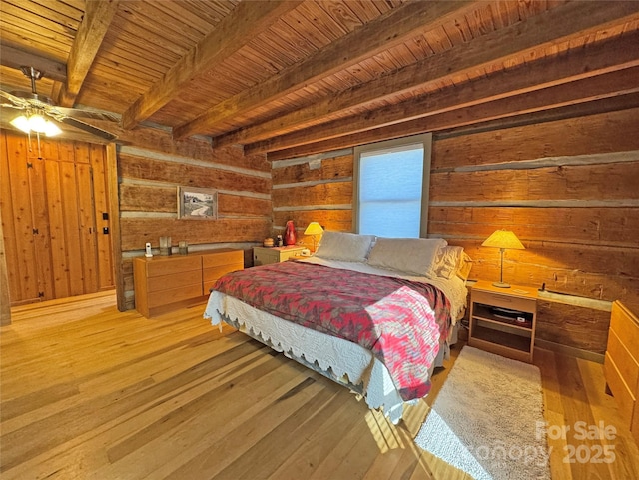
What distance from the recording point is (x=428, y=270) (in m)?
2.62

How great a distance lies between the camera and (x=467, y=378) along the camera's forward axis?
2094 millimetres

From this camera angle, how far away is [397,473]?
1.33 metres

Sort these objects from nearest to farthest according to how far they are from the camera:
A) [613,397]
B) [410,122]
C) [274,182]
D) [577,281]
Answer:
[613,397]
[577,281]
[410,122]
[274,182]

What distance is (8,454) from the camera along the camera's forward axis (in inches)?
55.4

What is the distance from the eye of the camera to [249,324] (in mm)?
2391

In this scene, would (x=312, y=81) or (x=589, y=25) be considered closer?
(x=589, y=25)

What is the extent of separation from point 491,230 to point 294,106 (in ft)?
8.33

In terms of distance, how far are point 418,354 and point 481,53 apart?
1.97 m

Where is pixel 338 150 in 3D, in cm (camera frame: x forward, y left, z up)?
(401, -30, 137)

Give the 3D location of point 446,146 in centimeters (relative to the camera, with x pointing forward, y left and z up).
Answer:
(304, -148, 109)

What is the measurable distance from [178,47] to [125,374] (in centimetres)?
255

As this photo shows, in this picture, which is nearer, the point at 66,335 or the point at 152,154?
the point at 66,335

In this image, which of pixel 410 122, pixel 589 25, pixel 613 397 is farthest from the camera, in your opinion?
pixel 410 122

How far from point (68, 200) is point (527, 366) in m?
6.06

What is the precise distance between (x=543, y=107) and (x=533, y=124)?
37 cm

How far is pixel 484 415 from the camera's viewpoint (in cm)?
171

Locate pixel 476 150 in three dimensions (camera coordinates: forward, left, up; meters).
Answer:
(2.86, -1.72, 0.98)

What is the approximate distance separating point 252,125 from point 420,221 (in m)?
2.52

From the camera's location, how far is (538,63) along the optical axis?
1.89m

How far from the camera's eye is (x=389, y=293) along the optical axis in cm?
203

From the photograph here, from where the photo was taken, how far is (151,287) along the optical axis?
3180mm

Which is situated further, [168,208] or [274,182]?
[274,182]
